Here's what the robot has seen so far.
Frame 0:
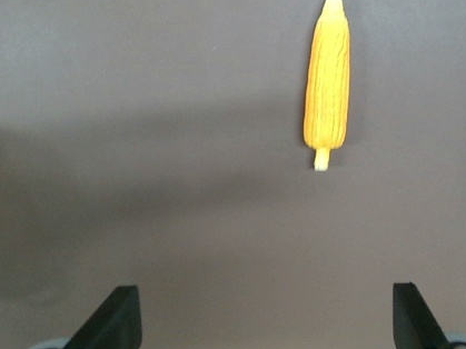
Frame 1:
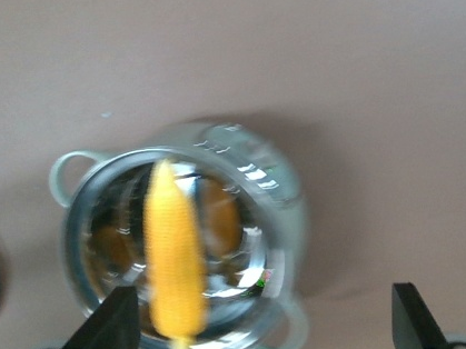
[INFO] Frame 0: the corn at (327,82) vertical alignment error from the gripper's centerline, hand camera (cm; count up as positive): 7.9
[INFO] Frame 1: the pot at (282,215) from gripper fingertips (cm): 27.4
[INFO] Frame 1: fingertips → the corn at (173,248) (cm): 28.1
